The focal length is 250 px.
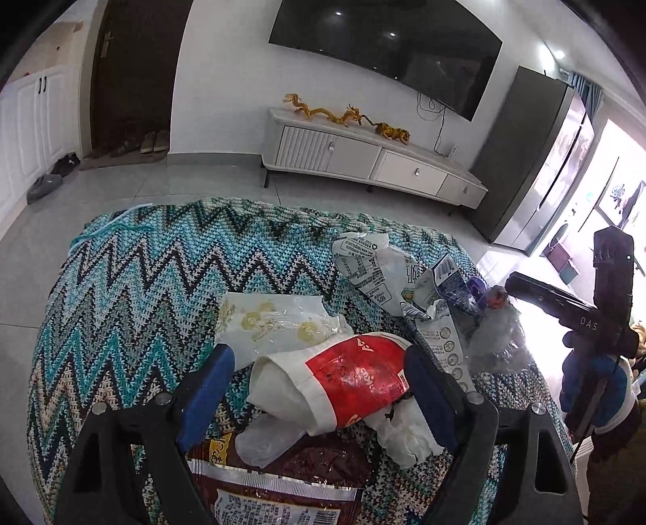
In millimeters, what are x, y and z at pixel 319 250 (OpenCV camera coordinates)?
(1, -35, 280)

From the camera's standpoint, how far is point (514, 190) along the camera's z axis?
1.452 metres

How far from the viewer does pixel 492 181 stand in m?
1.647

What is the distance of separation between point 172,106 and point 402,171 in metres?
1.479

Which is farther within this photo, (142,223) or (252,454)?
(142,223)

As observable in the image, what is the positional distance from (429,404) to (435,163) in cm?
175.5

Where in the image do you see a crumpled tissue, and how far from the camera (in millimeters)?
(404, 432), 136 millimeters

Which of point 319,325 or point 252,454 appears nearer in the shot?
point 252,454

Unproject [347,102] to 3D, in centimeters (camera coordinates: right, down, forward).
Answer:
(17.4, -109.1, 122.4)

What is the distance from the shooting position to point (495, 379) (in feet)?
0.727

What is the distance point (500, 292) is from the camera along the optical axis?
19.3cm

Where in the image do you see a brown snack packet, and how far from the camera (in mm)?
(283, 485), 102 mm

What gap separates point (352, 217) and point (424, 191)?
1525 millimetres

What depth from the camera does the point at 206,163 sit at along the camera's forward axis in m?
1.325

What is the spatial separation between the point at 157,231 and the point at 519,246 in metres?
2.808

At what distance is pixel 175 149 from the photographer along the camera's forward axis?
1.191 meters

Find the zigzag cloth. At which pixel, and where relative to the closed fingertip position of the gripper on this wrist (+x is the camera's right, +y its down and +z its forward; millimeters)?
[154, 275], offset (-152, -40, 64)

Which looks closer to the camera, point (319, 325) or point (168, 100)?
point (319, 325)

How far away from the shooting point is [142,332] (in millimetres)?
157

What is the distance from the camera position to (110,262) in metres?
0.183
